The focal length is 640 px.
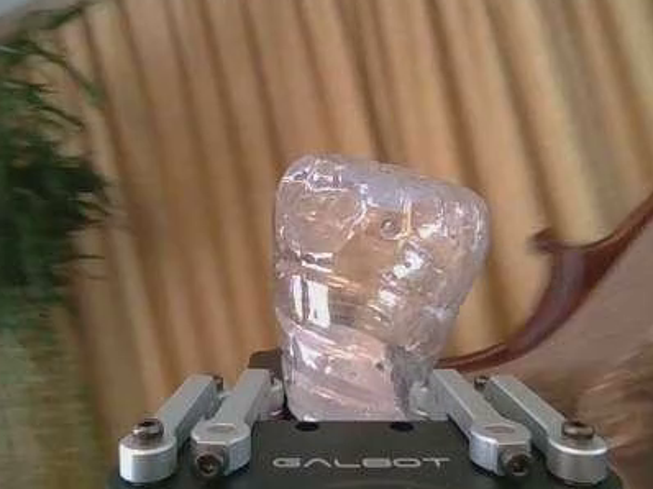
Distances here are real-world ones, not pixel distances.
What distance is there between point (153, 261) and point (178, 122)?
567 mm

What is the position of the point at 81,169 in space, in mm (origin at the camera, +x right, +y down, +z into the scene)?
(-780, -238, 2009)

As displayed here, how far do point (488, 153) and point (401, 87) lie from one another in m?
0.38

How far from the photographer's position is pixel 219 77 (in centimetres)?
243.3

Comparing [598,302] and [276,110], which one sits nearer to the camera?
[598,302]

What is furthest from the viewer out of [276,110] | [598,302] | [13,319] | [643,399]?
[276,110]

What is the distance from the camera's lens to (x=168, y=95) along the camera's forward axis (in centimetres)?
250.8

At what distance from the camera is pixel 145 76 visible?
2.54 metres

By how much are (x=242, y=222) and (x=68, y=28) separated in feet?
3.74

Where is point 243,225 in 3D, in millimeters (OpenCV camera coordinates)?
(-314, -73, 2431)

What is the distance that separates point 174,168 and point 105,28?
0.68m

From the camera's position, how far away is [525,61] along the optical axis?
2.03m

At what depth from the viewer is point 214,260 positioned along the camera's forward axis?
97.59 inches

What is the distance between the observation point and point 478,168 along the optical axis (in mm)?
2131

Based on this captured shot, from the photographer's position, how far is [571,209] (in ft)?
6.57

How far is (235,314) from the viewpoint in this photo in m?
2.46

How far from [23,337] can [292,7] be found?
145.9 centimetres

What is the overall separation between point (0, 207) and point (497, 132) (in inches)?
61.71

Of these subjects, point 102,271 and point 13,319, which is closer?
point 13,319

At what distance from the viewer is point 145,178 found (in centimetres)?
256.1

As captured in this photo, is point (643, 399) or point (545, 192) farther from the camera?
point (545, 192)

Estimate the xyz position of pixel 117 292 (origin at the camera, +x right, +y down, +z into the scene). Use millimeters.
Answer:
(-863, 199, 2633)

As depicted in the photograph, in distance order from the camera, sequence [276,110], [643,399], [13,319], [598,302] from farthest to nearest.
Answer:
[276,110] → [13,319] → [598,302] → [643,399]
